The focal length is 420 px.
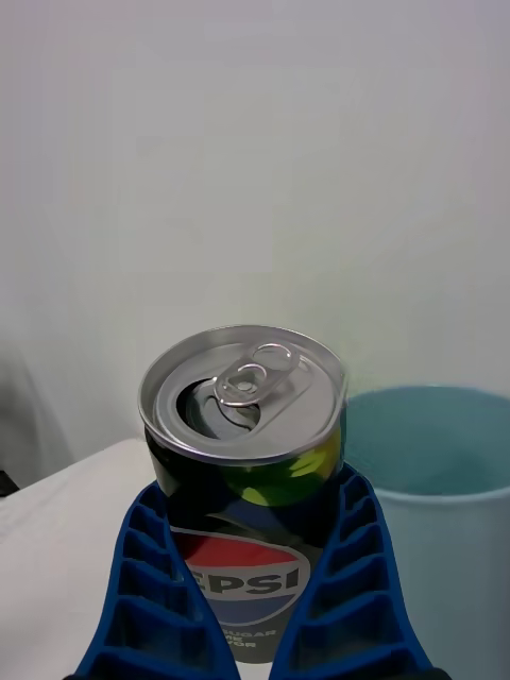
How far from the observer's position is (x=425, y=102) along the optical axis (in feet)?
1.019

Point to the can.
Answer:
(244, 426)

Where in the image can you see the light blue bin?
(436,479)

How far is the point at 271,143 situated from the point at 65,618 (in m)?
0.559

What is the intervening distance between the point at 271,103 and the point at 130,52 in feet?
0.795

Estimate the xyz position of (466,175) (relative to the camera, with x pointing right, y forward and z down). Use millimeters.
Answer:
(160, 305, -124)

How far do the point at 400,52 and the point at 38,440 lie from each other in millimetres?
1425

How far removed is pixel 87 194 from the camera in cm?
69.3

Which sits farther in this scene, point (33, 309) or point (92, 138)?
point (33, 309)

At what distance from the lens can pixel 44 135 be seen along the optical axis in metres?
0.720

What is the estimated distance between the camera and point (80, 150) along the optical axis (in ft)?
2.179

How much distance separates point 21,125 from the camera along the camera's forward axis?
0.755m

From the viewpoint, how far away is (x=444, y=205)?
322mm

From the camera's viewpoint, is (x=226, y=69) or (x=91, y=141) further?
(x=91, y=141)

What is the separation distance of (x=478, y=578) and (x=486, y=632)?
0.041 metres

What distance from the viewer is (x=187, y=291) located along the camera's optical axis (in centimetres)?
58.9

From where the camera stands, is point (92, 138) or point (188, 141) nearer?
point (188, 141)

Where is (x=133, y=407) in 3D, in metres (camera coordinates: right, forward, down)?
(-0.234, 0.834, 0.128)

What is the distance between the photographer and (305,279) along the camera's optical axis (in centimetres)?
43.8
